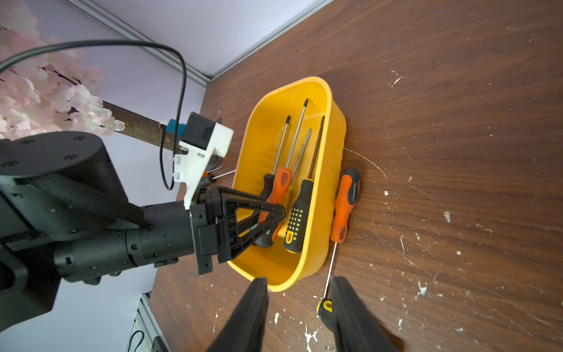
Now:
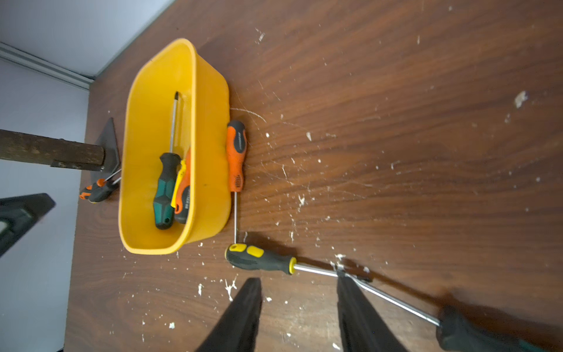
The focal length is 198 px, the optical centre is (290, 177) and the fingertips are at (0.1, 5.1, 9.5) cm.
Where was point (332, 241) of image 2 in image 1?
out of view
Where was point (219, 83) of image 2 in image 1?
[342, 124]
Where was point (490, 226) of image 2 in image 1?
out of view
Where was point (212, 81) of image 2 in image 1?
[338, 123]
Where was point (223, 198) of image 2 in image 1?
[324, 245]
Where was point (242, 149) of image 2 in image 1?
[354, 200]
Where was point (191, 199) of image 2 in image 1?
[305, 247]
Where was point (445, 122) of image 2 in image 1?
out of view
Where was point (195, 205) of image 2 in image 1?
[306, 254]
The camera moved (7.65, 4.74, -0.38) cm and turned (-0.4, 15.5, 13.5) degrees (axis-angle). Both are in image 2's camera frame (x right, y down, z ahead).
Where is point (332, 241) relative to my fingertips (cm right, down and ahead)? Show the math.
Match in image 1: out of view, so can't triangulate
Estimated depth ≈ 19.7 cm
Right of the camera ≈ 4.2 cm
Down from the camera ≈ 6.0 cm
From the fingertips = (right, down, depth) - fingertips = (4.2, 6.0, 19.7) - (0.1, 5.1, 9.5) = (4.1, 0.9, 10.2) cm
Would the fingertips close on that exact spot? no
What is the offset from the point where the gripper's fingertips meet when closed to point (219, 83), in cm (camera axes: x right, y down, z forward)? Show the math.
Match in image 1: (342, 124)
Lens distortion: small
With the camera's turn undone = (342, 124) rotated by (0.4, -15.5, -13.5) degrees = (274, 120)
Shift in x = 274 - 219 = 55 px
Pixels from centre = 274 - 290 = -16 px
Depth = (focal length · move right - pixels from centre · move ahead) / shift = (198 · 7.65 - (-16) · (-0.38)) / 55 = (1514.7 - 6.08) / 55 = 1508.62 / 55 = 27.4 cm
Right of the camera ≈ -9.8 cm
Down from the camera ≈ -12.1 cm
From the fingertips = (right, down, depth) - fingertips = (-9.8, -12.1, 27.4) - (0.1, 5.1, 9.5) = (-9.9, -17.2, 17.9) cm
Would the fingertips close on that exact spot? no
